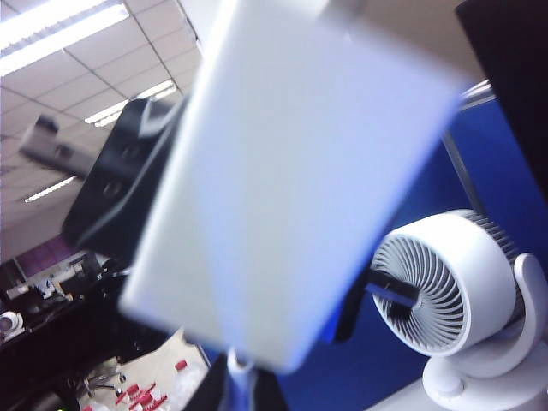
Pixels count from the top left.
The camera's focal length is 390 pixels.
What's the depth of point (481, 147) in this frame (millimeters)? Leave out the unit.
689
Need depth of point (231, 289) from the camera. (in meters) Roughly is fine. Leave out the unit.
0.08
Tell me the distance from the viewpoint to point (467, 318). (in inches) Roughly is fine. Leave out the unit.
22
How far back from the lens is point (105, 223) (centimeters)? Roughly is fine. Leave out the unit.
14
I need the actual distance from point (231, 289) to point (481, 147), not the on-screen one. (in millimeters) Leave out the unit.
723
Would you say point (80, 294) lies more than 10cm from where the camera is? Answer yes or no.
yes
